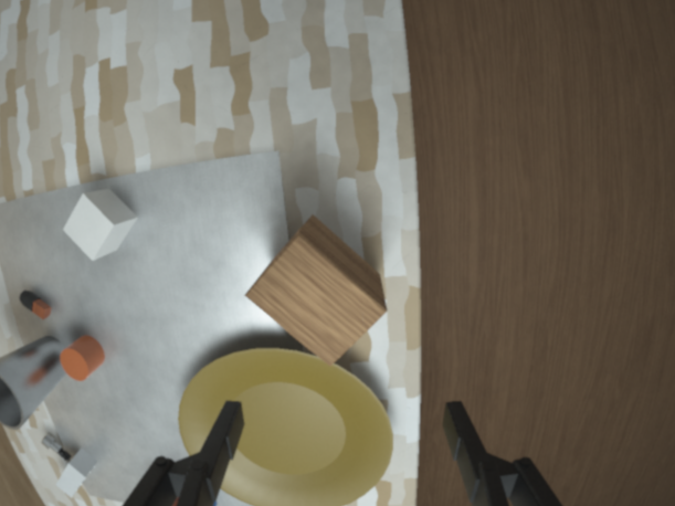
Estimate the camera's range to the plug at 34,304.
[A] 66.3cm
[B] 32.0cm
B
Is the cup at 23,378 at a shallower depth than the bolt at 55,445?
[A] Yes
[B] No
A
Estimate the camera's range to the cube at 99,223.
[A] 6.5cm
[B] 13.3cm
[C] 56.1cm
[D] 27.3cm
D
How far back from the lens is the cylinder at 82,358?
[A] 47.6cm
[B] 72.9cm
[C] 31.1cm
C
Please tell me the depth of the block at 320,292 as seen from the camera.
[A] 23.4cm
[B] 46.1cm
A
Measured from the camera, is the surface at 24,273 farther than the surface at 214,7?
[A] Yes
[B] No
A
